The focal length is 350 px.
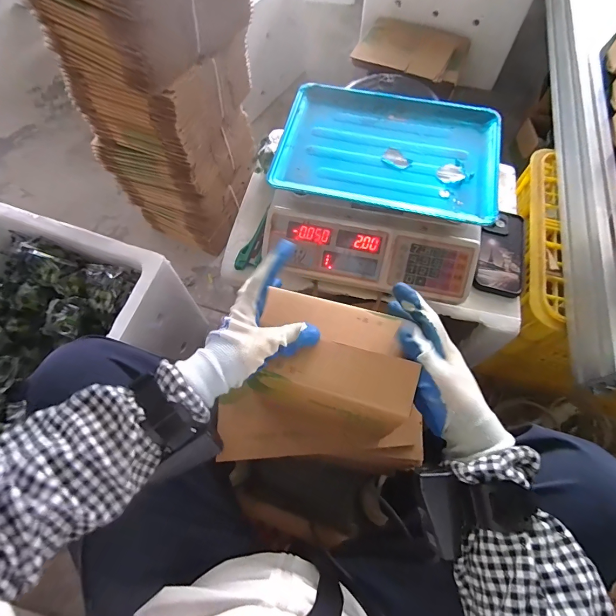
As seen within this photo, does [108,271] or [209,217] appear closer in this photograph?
[108,271]

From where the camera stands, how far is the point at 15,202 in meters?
1.045

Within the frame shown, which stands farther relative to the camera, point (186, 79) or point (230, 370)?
point (186, 79)

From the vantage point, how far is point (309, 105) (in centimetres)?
60.3

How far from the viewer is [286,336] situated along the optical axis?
35.7 centimetres

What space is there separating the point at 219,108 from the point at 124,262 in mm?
364

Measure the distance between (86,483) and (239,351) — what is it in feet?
0.506

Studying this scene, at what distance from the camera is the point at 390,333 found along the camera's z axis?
0.375m

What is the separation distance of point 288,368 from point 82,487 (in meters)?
0.192

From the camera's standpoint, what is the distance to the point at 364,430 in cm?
49.9

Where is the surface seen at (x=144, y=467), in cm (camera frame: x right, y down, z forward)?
(-14.5, 14.3, 31.6)

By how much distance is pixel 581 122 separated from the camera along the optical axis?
2.223 feet

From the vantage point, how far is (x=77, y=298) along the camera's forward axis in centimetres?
61.7

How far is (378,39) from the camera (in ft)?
3.489

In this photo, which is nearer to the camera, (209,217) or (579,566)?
(579,566)

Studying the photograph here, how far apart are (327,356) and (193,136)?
0.531m

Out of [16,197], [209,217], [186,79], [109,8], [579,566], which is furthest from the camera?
[16,197]

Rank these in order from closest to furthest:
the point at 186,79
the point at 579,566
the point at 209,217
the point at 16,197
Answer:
the point at 579,566 → the point at 186,79 → the point at 209,217 → the point at 16,197

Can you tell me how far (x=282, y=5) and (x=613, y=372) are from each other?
4.119ft

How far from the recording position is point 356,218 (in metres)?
0.550

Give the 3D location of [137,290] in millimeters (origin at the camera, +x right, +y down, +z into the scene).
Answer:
(-280, -29, 584)

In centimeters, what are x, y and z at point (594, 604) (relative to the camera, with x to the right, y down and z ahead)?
(21.0, 21.7, 26.0)

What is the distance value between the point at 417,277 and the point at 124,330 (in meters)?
0.465
